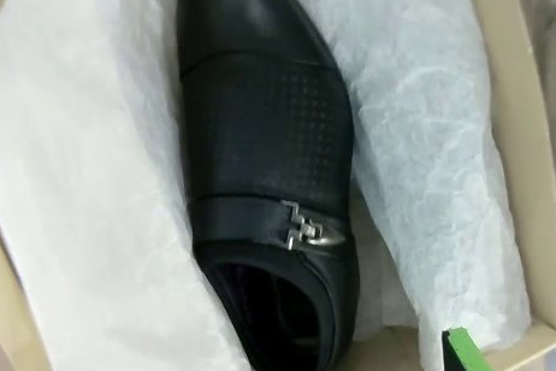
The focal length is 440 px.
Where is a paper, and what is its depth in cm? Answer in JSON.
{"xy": [80, 230], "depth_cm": 24.1}
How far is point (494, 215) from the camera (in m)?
0.248
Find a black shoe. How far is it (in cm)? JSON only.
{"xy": [265, 169], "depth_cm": 21.3}
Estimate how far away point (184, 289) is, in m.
0.222
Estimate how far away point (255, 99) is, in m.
0.210
